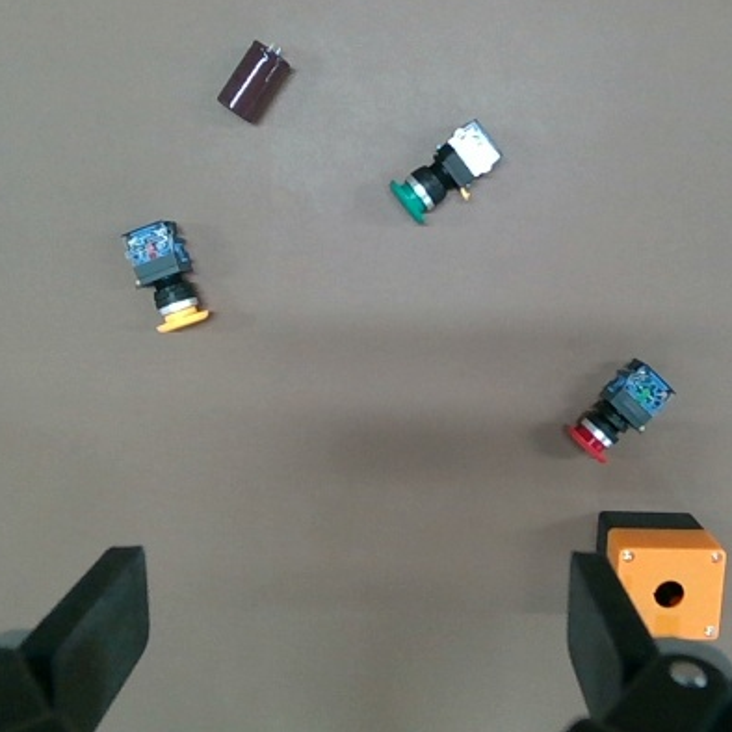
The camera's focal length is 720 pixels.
(1) If the left half of the photo were blacked out, could you still see the part of the orange box @ (x=667, y=580)?
A: yes B: no
Solution: A
(2) Suppose the image is rotated so its right edge becomes the top edge. Would the green button @ (x=441, y=173) be above or below the red button @ (x=617, y=409)?
A: above B: below
Solution: B
(3) Would it be false to say the red button @ (x=617, y=409) is to the left of the green button @ (x=441, y=173) from the camera's view?
A: no B: yes
Solution: B
(4) With a dark bar growing down from the image's top, would the red button @ (x=617, y=409) stay uncovered longer than the green button @ (x=441, y=173)?
A: no B: yes
Solution: B
